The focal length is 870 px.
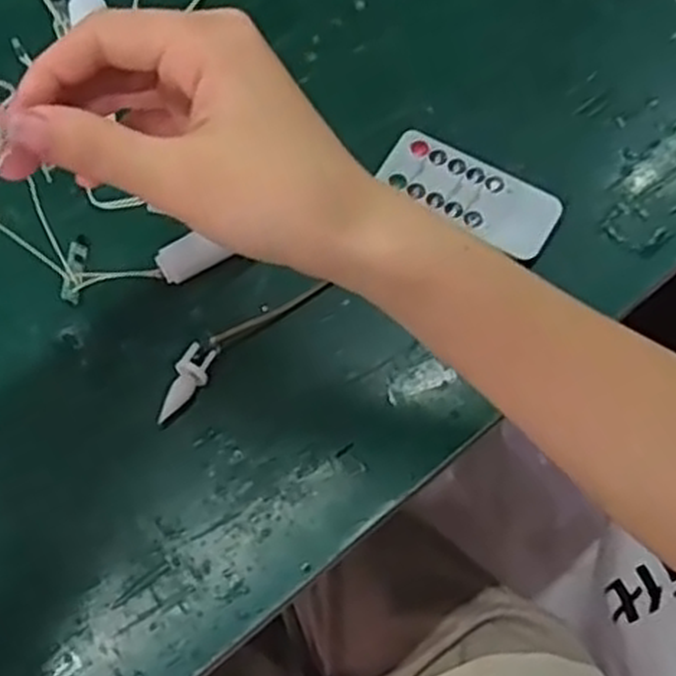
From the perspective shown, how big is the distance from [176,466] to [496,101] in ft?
0.803

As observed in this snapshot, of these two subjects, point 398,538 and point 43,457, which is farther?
point 398,538

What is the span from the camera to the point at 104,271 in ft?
1.304

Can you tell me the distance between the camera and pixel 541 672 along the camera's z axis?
0.566 m

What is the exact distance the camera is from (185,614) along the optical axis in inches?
13.49

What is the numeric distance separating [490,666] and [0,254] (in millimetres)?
392

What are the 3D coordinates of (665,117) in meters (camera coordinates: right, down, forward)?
(0.159, -0.108, 0.456)

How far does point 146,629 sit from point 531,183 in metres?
0.269

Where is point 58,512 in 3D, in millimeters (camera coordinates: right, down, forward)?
(-122, 76, 363)

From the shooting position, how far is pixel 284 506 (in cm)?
36.3

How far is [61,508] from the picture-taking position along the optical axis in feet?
1.192

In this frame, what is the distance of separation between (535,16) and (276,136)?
0.274m

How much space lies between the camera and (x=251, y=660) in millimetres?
631

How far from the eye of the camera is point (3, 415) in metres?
0.375

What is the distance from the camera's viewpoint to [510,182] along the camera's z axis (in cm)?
42.6

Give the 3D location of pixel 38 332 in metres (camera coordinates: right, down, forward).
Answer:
(-0.141, -0.002, 0.393)

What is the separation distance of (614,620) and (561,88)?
0.414 m

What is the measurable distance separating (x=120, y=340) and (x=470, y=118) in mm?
208

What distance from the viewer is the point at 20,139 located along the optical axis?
10.04 inches
